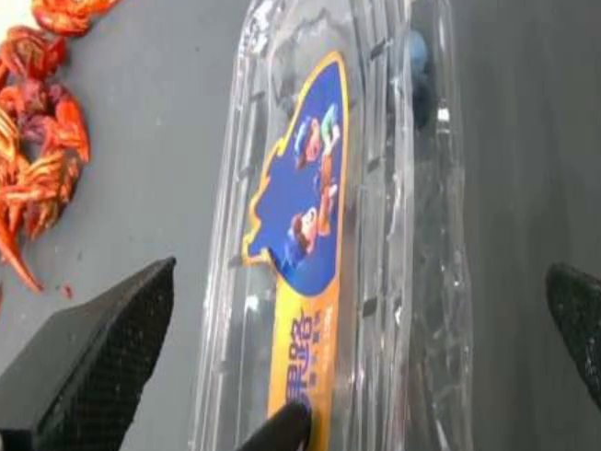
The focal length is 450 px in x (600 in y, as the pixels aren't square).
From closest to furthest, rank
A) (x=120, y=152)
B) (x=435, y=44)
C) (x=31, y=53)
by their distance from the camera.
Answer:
(x=435, y=44)
(x=120, y=152)
(x=31, y=53)

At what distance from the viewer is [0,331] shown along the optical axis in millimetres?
310

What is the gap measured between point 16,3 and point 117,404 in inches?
21.90

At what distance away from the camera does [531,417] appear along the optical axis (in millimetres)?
145

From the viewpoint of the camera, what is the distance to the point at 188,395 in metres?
0.216

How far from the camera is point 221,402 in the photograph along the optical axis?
0.205m

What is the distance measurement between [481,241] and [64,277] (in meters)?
0.257

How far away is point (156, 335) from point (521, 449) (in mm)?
120

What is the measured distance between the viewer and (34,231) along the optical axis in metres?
0.321

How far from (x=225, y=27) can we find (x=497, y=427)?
0.822 feet

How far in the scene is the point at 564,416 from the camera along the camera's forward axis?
0.461 ft

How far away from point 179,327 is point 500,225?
159 millimetres

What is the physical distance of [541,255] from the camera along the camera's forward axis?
161 mm

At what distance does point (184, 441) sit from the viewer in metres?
0.208

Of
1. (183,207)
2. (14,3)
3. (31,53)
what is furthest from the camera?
(14,3)

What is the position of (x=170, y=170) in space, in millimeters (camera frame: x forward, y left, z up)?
(282, 80, 25)

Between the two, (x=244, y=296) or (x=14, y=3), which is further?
(x=14, y=3)

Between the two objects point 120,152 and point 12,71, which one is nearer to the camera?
point 120,152

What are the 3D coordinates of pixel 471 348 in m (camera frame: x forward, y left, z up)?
(0.162, -0.064, -0.034)

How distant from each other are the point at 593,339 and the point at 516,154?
96 mm

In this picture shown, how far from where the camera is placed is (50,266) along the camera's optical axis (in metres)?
0.308

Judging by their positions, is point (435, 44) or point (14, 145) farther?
point (14, 145)

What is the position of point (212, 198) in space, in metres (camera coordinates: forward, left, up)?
(0.255, 0.049, 0.011)
